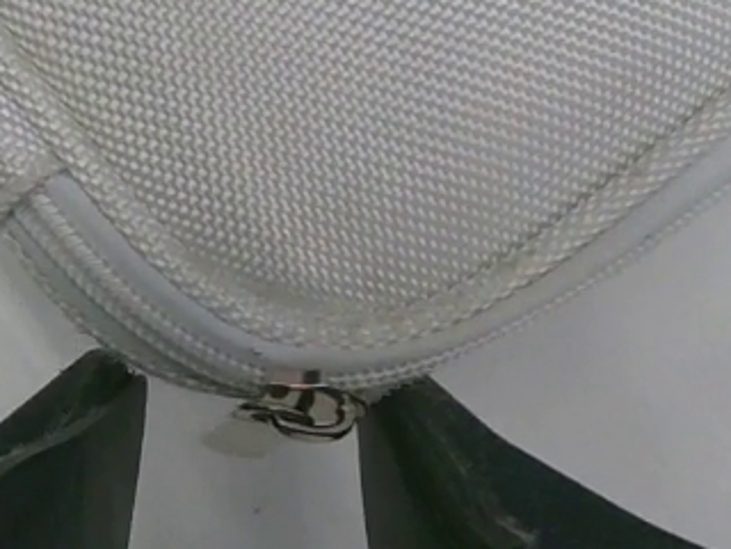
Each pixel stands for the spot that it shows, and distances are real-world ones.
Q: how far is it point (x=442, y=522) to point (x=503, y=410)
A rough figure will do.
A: 5 inches.
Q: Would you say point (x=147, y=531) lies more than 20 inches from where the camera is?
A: No.
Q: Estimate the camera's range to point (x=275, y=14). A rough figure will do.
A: 5 inches.
